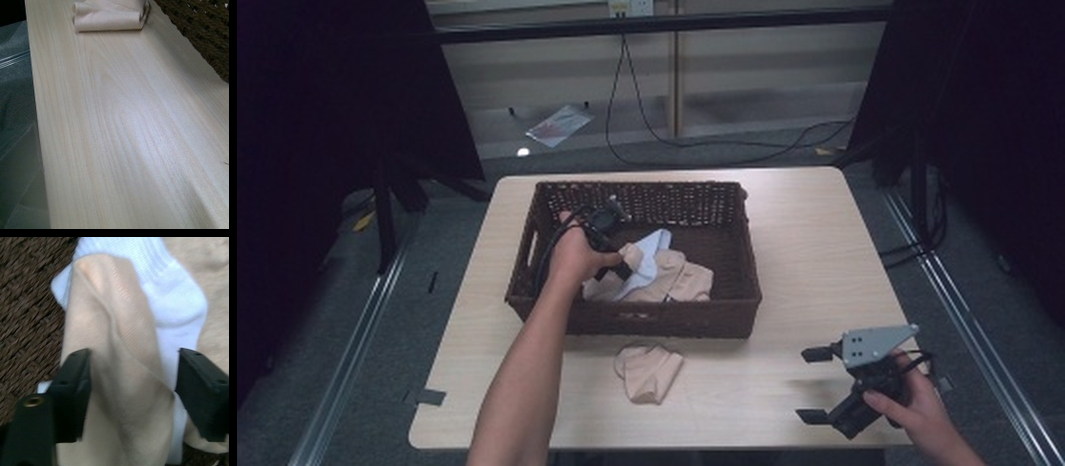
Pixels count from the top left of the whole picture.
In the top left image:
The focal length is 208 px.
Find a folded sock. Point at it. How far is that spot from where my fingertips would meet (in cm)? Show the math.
Where the fingertips would meet: at (132, 126), depth: about 11.2 cm
Folded sock: at (107, 16), depth: about 24.6 cm
Forward = object depth - fingertip depth = 24.6 - 11.2 = 13.4 cm
Right of the fingertips: about -1.9 cm
Down from the fingertips: about -12.3 cm
Straight-line distance = sqrt(forward^2 + right^2 + down^2) = sqrt(13.4^2 + (-1.9)^2 + (-12.3)^2) = 18.3 cm
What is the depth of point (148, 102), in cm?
18.0
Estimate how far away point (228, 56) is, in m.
0.17
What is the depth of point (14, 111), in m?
0.29
